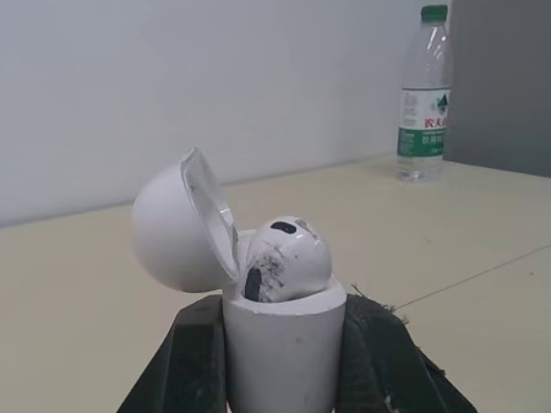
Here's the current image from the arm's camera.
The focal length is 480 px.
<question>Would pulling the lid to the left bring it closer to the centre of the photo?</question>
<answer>yes</answer>
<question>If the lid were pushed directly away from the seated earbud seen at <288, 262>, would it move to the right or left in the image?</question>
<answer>right</answer>
